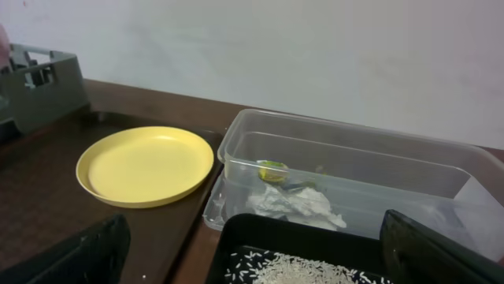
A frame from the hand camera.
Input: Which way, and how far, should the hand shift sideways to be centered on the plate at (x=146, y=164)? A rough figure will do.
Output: 16 cm to the left
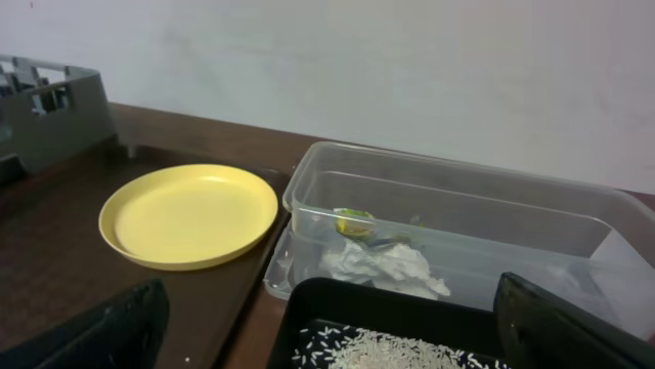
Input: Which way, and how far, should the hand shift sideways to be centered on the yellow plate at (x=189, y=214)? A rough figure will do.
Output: 16 cm to the left
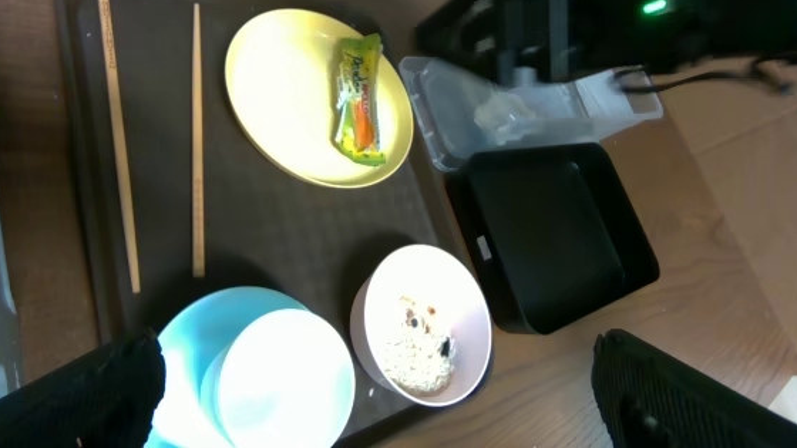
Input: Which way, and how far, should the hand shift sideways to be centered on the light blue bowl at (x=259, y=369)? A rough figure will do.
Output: 6 cm to the left
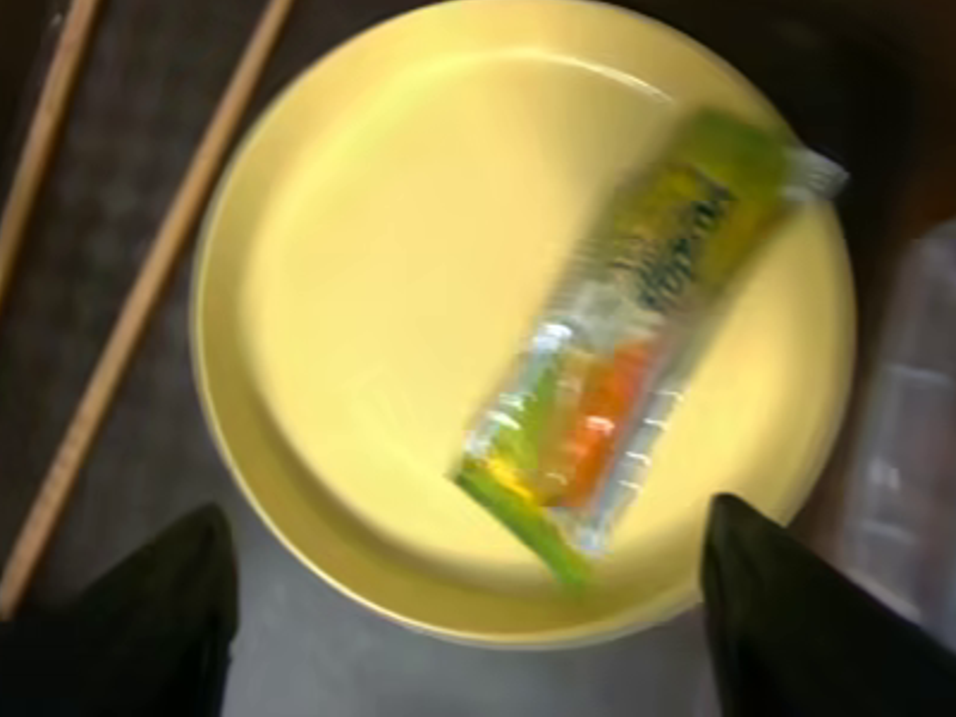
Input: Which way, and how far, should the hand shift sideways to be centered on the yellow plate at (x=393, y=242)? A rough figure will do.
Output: 2 cm to the left
